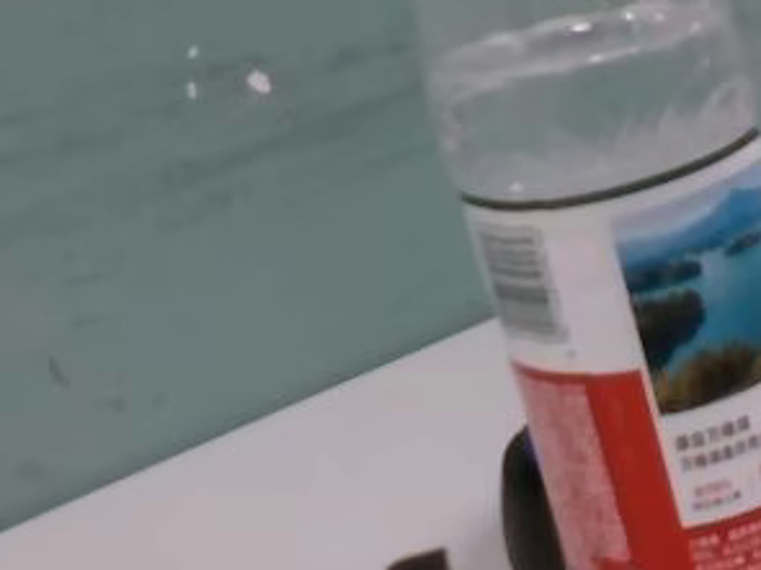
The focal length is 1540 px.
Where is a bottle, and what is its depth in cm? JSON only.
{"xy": [589, 83], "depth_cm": 28.7}
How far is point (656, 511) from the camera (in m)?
0.31
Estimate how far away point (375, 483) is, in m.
0.51
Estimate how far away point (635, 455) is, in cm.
30.7
